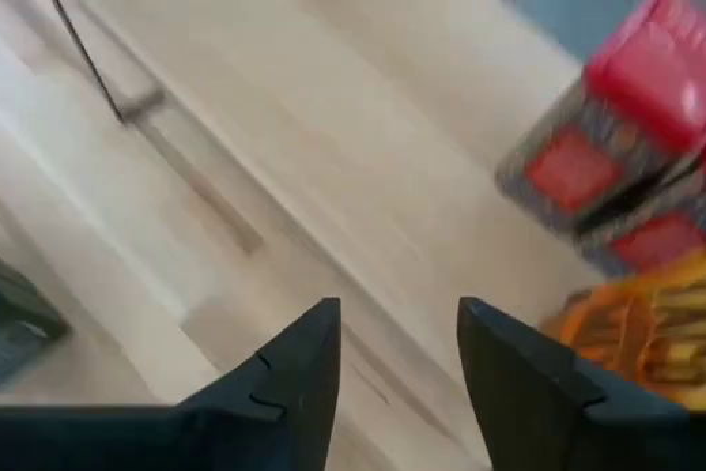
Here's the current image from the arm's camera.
For a student exercise: find the displacement, in the gripper frame, from the fingertips to the orange packet at (669,334).

7.6 centimetres to the right; 1.1 centimetres down; 1.1 centimetres forward

Which horizontal and vertical shift centers the end effector on the red boxes at (649,130)?

8.7 centimetres to the right; 3.9 centimetres up

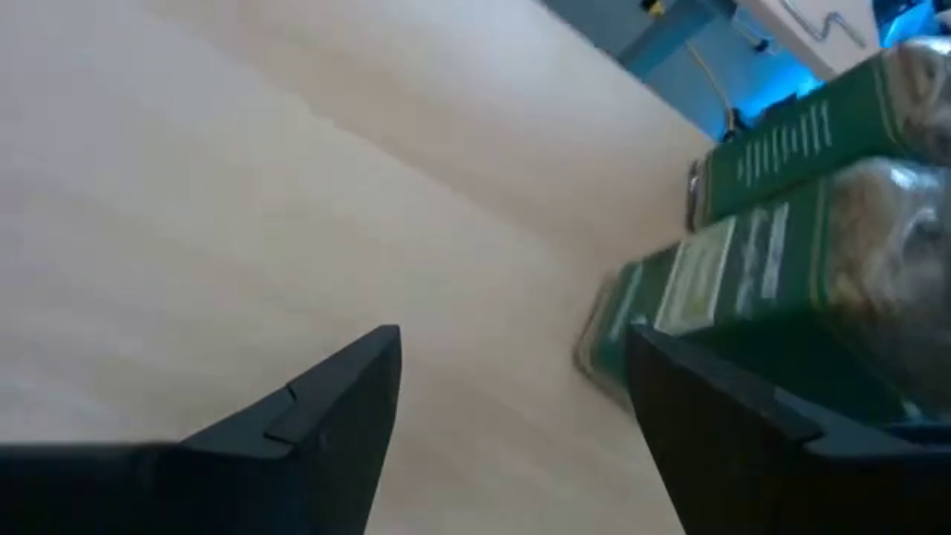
For a student exercise: find the displacement, in the gripper frame, from the fingertips to the green-labelled jar at (803,253).

5.9 centimetres to the right; 2.3 centimetres up; 0.0 centimetres forward

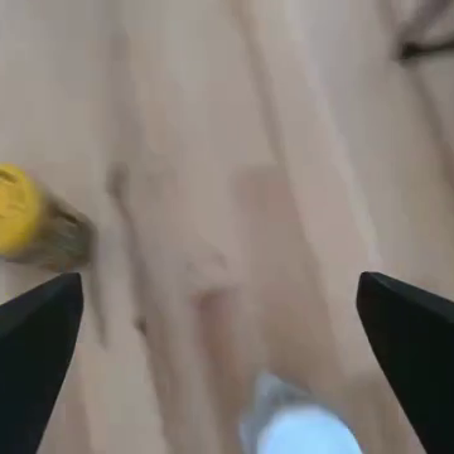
For a student exercise: find the displacement, in the gripper frame, from the fingertips to the white-lidded jar at (289,423).

3.5 centimetres to the right; 8.9 centimetres down; 4.3 centimetres forward

